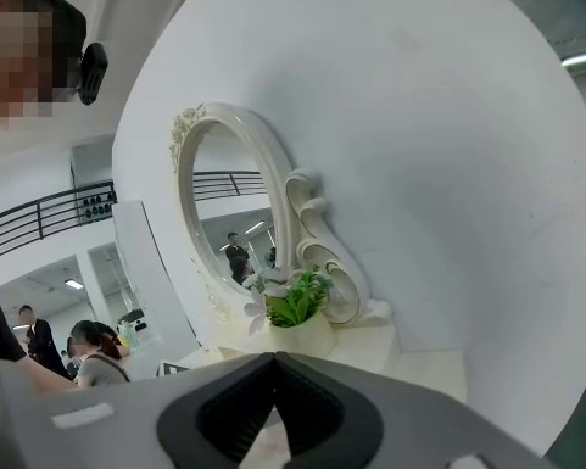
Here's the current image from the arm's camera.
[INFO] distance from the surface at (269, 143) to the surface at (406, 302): 41 centimeters.
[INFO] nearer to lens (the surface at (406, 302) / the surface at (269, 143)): The surface at (406, 302).
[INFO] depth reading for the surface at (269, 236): 47 centimeters.
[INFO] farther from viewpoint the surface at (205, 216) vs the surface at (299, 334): The surface at (205, 216).
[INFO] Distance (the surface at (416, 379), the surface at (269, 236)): 45 centimeters.
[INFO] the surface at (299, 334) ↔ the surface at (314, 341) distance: 3 centimeters.
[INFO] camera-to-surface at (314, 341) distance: 29 centimeters.
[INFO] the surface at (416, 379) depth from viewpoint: 25 centimeters.
